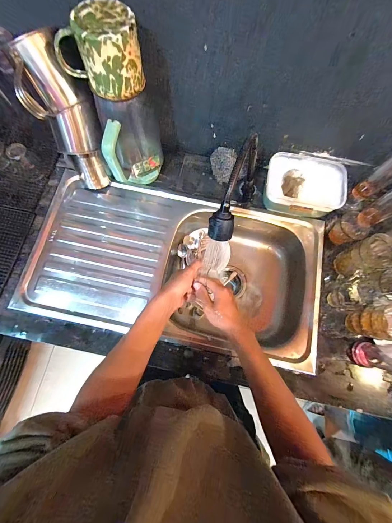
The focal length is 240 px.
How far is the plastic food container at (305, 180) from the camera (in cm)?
64.8
